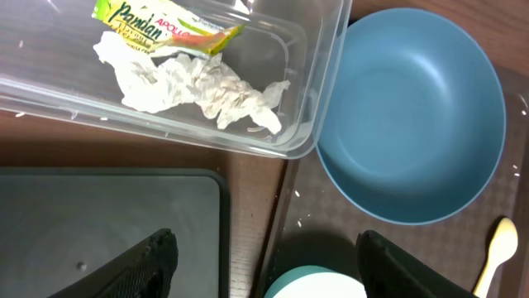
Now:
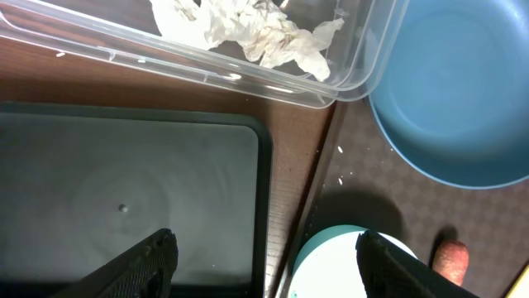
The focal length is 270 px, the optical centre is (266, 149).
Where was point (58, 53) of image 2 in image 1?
[17, 114]
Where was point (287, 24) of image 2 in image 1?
[241, 84]
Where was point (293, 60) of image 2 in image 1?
[248, 115]
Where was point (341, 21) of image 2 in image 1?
[288, 82]
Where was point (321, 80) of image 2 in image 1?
[274, 133]
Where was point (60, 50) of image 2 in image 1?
[19, 111]
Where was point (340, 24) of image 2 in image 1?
[287, 85]
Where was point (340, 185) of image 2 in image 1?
[300, 227]
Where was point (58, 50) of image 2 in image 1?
[17, 111]
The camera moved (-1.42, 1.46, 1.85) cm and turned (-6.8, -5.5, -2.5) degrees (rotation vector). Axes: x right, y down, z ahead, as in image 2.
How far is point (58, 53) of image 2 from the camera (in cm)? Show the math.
Match in image 1: (17, 114)
Lens distortion: small
Corrected for the turn = (17, 114) rotated by (6.8, 5.5, 2.5) degrees = (58, 75)
Parallax in y = 75 - 53 = 22 px
Pixels from centre = 75 - 149 = -74 px
Depth = (focal length * move down - pixels from centre * move ahead) / parallax = (270 * 1.46 - (-74) * 1.85) / 22 = (394.2 - (-136.9)) / 22 = 531.1 / 22 = 24.1 cm
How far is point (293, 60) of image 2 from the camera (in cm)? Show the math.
Match in image 1: (248, 115)
Lens distortion: small
Corrected for the turn = (248, 115) rotated by (6.8, 5.5, 2.5) degrees = (276, 82)
Parallax in y = 82 - 60 = 22 px
Pixels from centre = 82 - 149 = -67 px
Depth = (focal length * move down - pixels from centre * move ahead) / parallax = (270 * 1.46 - (-67) * 1.85) / 22 = (394.2 - (-123.95)) / 22 = 518.15 / 22 = 23.6 cm
